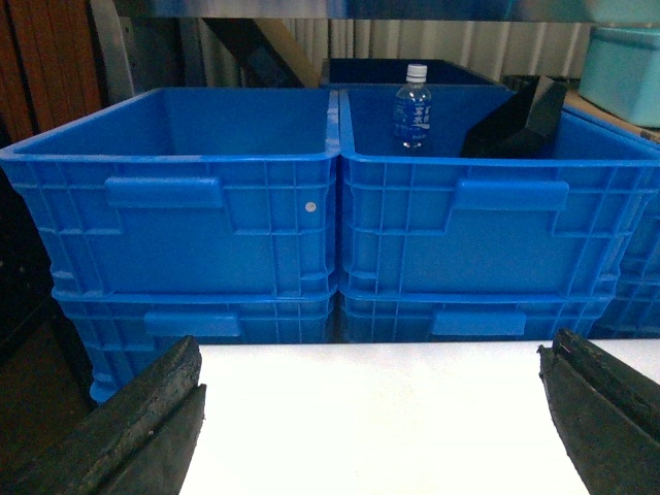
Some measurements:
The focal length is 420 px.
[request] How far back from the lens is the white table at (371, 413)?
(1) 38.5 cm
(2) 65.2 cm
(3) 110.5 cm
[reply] 1
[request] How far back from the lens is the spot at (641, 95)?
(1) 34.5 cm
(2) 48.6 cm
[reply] 2
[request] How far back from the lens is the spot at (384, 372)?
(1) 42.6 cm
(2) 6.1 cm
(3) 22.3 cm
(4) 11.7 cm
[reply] 1
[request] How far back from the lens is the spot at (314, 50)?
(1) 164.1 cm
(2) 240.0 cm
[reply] 1
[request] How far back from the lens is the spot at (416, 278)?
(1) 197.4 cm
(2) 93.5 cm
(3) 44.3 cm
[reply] 3
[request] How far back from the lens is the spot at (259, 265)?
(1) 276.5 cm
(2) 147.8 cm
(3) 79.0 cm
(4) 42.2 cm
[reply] 4
